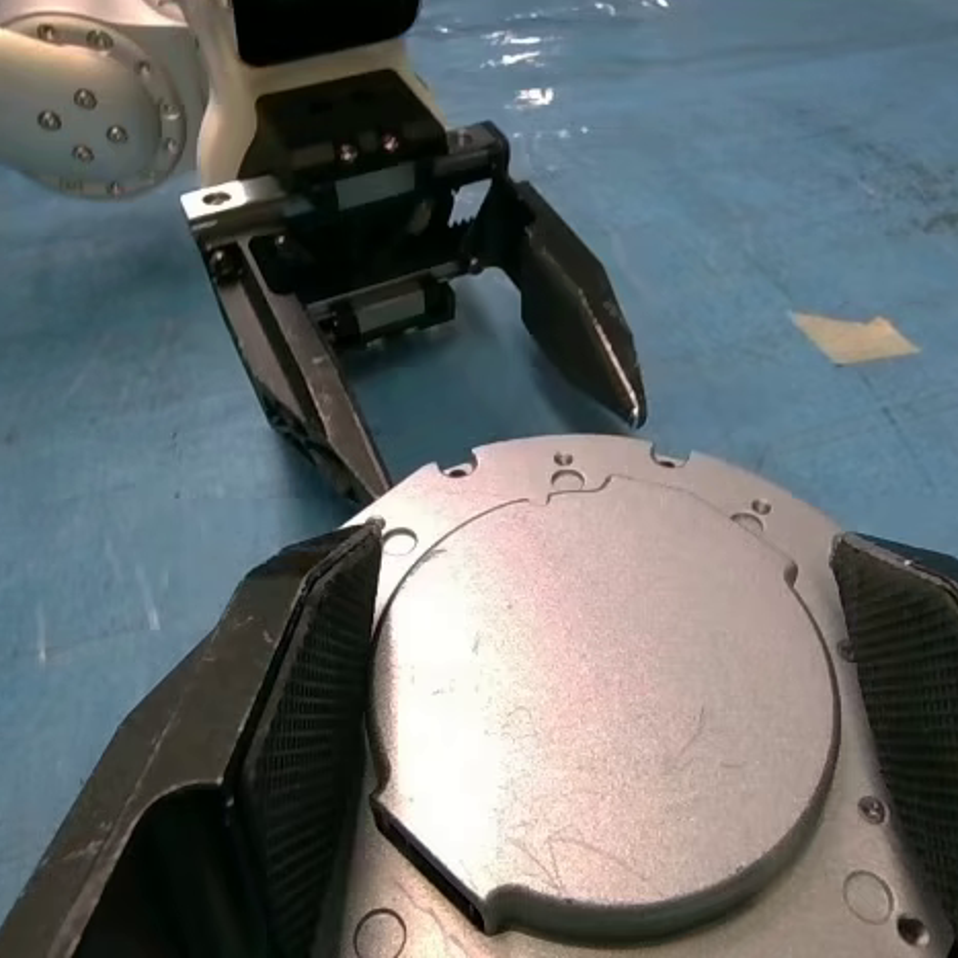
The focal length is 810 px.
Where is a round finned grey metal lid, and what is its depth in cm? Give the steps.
Pixel: (608, 716)
Opposite edges: (374, 707), (835, 707)
Apparent size = 835 - 374 = 461 px
Physical size ~ 5.0 cm
Depth = focal length * physical size / apparent size = 810 * 5.0 / 461 = 8.8 cm
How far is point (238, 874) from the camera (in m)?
0.061
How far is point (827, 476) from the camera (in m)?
0.179
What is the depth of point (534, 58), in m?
0.379
